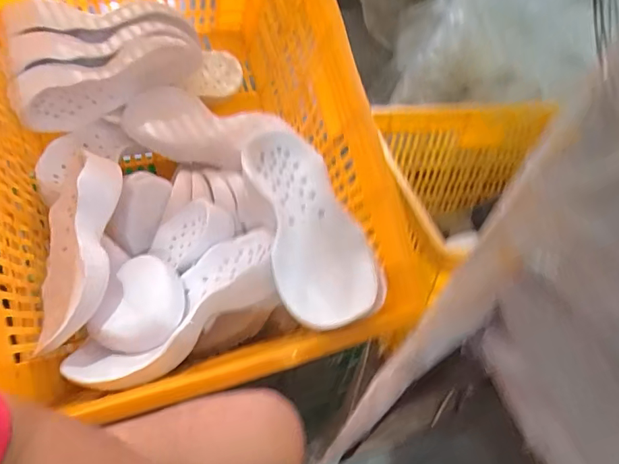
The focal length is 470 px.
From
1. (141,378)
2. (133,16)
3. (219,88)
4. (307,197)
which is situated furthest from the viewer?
(219,88)

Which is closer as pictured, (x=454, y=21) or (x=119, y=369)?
(x=119, y=369)

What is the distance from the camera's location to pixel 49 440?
0.280 meters

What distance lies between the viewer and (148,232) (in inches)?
31.08

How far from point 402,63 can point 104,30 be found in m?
1.324

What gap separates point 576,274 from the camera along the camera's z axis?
123 millimetres

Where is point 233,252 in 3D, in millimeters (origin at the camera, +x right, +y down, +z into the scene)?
(-108, 29, 672)

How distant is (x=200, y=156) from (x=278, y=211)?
286 mm

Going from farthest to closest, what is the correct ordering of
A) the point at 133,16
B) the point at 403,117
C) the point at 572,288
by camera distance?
the point at 403,117 > the point at 133,16 > the point at 572,288

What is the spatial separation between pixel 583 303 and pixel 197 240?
629 millimetres

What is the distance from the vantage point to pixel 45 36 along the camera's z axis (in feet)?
2.467

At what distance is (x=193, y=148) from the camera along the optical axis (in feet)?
2.719

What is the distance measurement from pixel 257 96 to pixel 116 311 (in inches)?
21.33

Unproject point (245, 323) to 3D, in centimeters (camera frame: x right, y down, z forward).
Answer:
(-9.4, 13.5, 69.8)

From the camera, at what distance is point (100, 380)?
1.680 ft

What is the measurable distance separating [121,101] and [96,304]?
1.429 feet

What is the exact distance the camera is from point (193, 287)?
643 mm

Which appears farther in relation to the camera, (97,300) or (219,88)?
(219,88)

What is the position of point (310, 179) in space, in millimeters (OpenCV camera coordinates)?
(1, -74, 663)

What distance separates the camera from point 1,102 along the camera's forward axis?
68.4cm

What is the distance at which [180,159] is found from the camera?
2.760 ft

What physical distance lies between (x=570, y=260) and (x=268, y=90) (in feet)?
2.809

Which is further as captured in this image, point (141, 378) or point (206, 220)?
point (206, 220)
